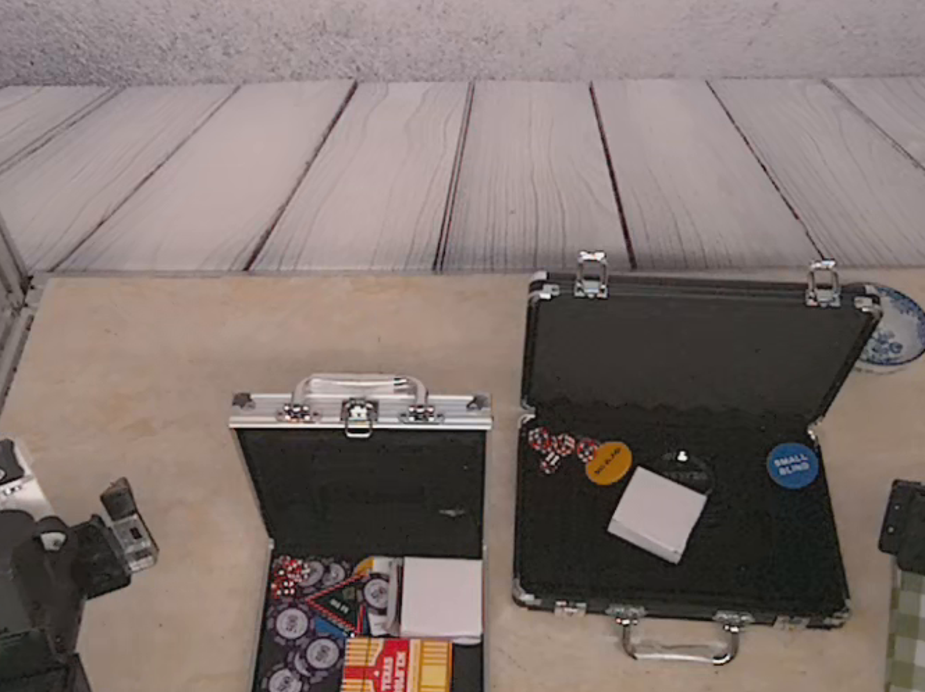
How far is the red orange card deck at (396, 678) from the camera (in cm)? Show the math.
True size ≈ 9.4 cm
Edges: (340, 678), (452, 678)
Apparent size = 452 - 340 = 112 px
Focal length ≈ 1050 px
Distance = focal length × true size / apparent size = 1050 × 9.4 / 112 = 88.1 cm
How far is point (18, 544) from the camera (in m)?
0.67
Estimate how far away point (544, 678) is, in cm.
92.1
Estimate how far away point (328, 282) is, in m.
1.24
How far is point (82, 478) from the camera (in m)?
1.06
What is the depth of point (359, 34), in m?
1.04
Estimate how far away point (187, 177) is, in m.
1.17
